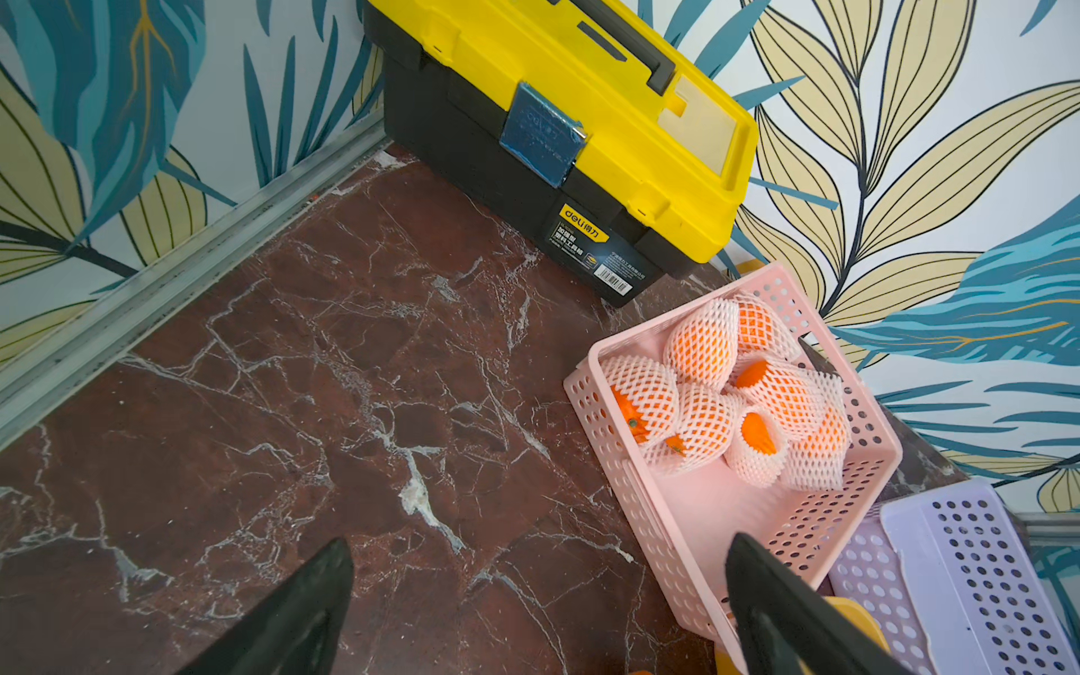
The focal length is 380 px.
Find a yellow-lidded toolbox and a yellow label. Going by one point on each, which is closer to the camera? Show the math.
Yellow-lidded toolbox: pixel (549, 104), depth ≈ 29.9 cm
Yellow label: pixel (575, 219), depth ≈ 37.8 cm
Comparison: 29.9 < 37.8
Closer: yellow-lidded toolbox
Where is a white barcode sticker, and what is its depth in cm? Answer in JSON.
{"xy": [609, 277], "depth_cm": 41.6}
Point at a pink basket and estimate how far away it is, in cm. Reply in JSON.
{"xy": [688, 512], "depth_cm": 39.2}
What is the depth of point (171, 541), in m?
0.243
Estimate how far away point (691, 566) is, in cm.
28.4
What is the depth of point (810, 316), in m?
0.468
